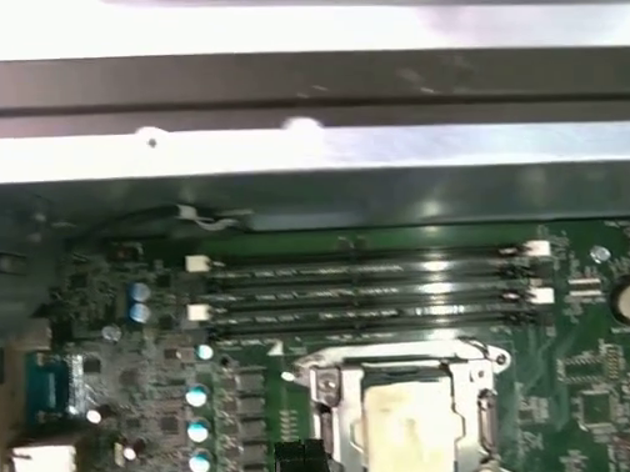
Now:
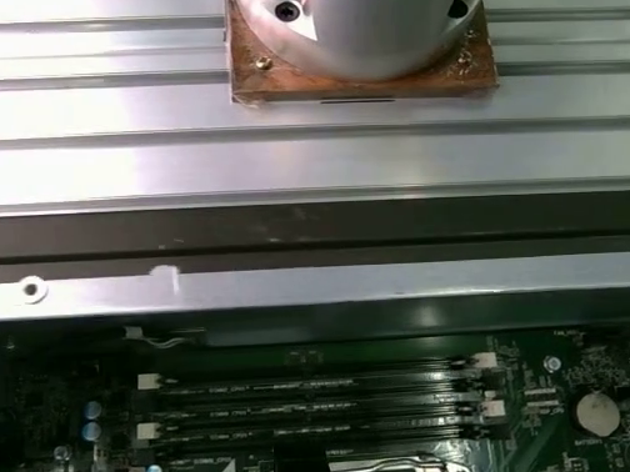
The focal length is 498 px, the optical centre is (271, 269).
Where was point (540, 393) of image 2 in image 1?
[584, 283]
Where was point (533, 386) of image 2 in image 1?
[578, 276]
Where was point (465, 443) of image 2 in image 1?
[508, 329]
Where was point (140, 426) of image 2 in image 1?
[191, 307]
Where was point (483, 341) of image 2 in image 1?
[533, 230]
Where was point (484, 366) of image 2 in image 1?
[534, 254]
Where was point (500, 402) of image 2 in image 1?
[547, 290]
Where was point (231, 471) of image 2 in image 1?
[279, 351]
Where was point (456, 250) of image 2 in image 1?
[627, 109]
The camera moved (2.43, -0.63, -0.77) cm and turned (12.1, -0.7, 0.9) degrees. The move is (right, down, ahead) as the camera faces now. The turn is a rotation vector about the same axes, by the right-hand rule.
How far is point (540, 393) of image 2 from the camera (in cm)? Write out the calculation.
In image 1: (584, 283)
Lens distortion: small
Corrected for the turn = (584, 283) rotated by (-12.1, 0.7, -0.9) degrees = (603, 386)
Disparity in x = 603 - 540 = 63 px
Pixels from centre = 603 - 271 = 332 px
Depth = (focal length · move right - pixels from centre · move ahead) / disparity = (498 · 2.43 - 332 · (-0.77)) / 63 = (1210.14 - (-255.64)) / 63 = 1465.78 / 63 = 23.3 cm
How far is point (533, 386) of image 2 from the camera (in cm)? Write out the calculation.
In image 1: (578, 276)
Lens distortion: small
Corrected for the turn = (578, 276) rotated by (-12.1, 0.7, -0.9) degrees = (595, 378)
Disparity in x = 595 - 533 = 62 px
Pixels from centre = 595 - 271 = 324 px
Depth = (focal length · move right - pixels from centre · move ahead) / disparity = (498 · 2.43 - 324 · (-0.77)) / 62 = (1210.14 - (-249.48)) / 62 = 1459.62 / 62 = 23.5 cm
